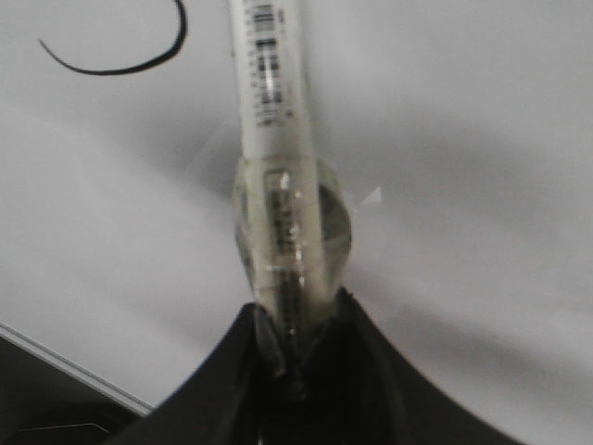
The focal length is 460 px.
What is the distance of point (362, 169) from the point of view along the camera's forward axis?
0.13 metres

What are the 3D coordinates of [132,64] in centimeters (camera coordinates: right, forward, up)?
(-4.9, 13.9, 4.5)

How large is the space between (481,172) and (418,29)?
0.132ft

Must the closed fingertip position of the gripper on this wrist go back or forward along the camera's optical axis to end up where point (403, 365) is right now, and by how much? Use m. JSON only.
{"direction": "back", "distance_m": 0.038}

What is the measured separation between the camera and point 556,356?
14.5 centimetres

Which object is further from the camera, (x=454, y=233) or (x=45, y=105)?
(x=45, y=105)

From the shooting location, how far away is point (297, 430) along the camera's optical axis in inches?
3.64

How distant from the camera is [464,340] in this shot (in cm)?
15.8

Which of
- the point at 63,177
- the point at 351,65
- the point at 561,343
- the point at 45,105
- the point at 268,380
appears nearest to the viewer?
the point at 268,380

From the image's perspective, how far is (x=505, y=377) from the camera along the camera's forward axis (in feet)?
0.53

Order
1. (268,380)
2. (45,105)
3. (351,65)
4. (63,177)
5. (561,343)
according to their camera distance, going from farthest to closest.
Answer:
(63,177) > (45,105) > (561,343) > (351,65) > (268,380)

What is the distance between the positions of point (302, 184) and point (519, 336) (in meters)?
0.10

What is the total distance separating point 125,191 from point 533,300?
0.480 feet

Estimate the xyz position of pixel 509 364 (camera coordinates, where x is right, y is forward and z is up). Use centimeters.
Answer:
(7.3, 15.6, -5.2)

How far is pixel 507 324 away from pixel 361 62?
94 millimetres

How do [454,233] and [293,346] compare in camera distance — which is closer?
[293,346]

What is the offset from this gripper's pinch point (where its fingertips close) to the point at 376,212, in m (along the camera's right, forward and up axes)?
(0.022, 0.023, 0.032)

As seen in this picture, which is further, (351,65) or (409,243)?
(409,243)

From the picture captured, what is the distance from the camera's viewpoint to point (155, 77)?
0.14m

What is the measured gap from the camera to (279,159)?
94 mm

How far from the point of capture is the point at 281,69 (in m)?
0.09

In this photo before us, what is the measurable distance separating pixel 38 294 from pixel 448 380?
8.84 inches

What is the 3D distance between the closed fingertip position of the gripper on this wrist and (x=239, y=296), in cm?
7.8

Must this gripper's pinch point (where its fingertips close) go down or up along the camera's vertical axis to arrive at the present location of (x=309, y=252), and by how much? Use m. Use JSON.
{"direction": "up", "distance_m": 0.023}

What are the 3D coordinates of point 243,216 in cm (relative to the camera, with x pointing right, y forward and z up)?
(-1.1, 9.8, -0.1)

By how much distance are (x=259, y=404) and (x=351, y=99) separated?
0.08 m

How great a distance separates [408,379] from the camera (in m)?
0.07
